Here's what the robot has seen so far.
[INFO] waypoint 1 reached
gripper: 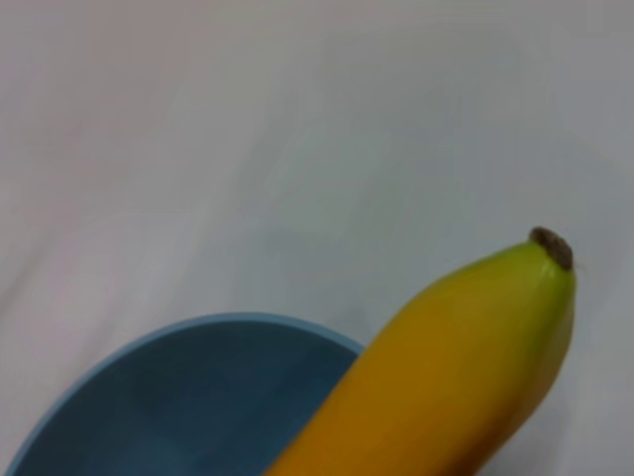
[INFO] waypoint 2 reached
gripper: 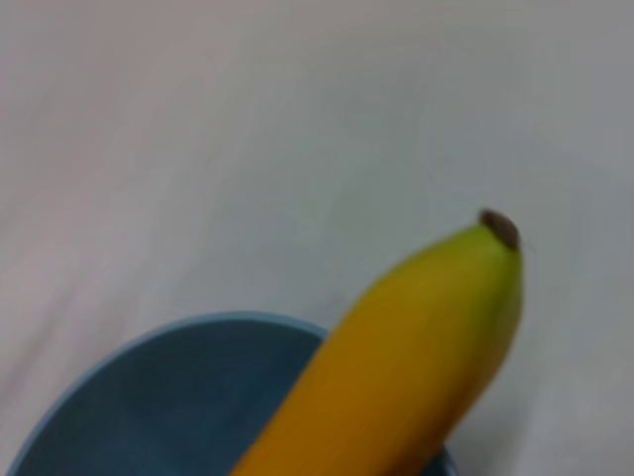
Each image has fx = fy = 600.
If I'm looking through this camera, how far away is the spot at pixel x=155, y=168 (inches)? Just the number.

12.6

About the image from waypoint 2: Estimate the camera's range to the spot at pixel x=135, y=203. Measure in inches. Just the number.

12.3

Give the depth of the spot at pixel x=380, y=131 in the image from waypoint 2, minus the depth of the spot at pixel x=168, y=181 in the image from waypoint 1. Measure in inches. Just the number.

-1.8

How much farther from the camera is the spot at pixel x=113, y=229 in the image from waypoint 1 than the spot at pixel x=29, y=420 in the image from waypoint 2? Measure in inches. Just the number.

2.3

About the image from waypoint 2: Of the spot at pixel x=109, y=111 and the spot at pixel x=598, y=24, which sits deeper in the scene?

spot at pixel x=109, y=111

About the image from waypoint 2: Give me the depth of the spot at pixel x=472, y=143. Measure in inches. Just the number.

10.8

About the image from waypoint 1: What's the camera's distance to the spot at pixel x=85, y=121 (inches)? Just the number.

14.9

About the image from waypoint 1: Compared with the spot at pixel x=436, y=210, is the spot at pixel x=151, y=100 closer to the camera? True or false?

False.

